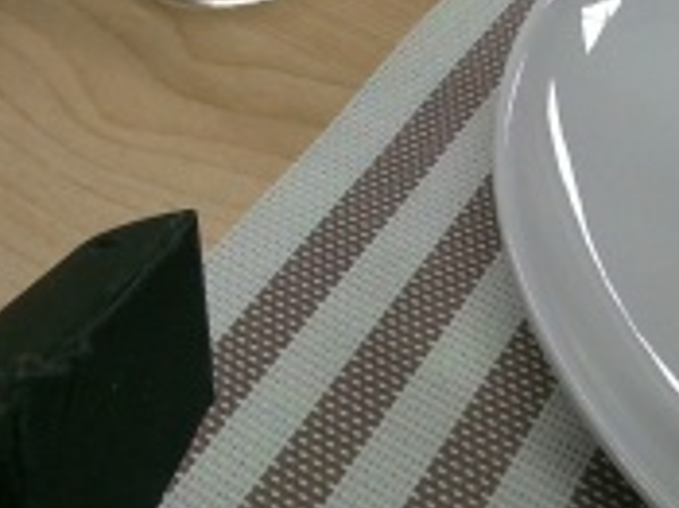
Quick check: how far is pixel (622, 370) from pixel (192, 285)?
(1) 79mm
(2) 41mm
(1)
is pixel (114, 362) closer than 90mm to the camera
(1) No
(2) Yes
(2)
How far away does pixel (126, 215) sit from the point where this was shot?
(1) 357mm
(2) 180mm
(2)
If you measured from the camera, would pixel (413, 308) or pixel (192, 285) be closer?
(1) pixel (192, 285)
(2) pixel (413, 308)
(1)
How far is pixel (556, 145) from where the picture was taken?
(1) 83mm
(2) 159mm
(2)
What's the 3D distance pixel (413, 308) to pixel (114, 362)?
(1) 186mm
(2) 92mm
(2)
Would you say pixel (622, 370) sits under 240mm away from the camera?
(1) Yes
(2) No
(1)
